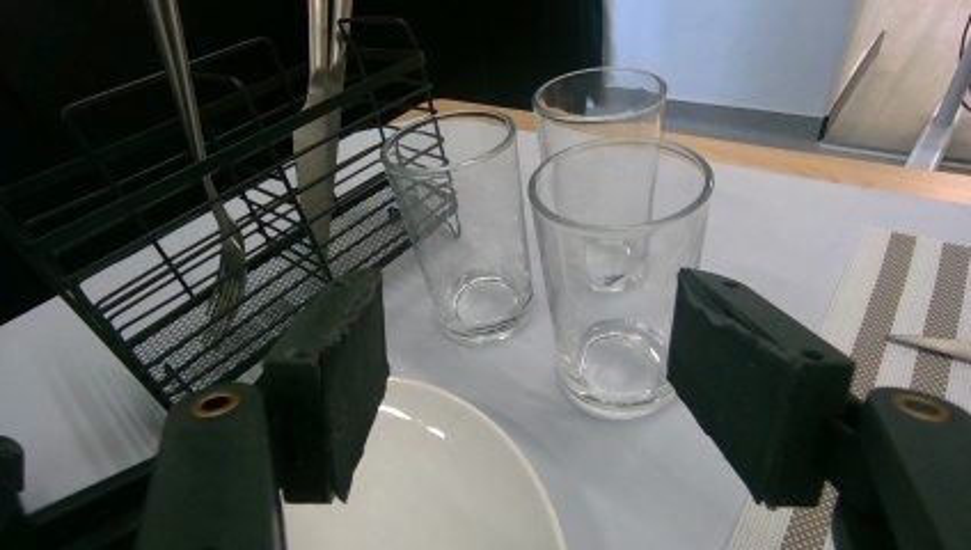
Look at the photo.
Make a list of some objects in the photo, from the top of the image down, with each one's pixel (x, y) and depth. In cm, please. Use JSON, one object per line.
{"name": "clear drinking glass", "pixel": [571, 108], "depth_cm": 25.8}
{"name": "silver knife", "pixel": [314, 145], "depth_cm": 30.0}
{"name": "clear drinking glass", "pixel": [454, 177], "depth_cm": 20.6}
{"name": "striped placemat", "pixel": [891, 283], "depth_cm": 25.5}
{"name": "silver fork", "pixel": [230, 287], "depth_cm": 27.9}
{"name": "clear drinking glass", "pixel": [635, 340], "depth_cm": 18.8}
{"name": "silver knife", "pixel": [953, 349], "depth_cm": 21.9}
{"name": "white plate", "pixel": [433, 470], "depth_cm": 21.3}

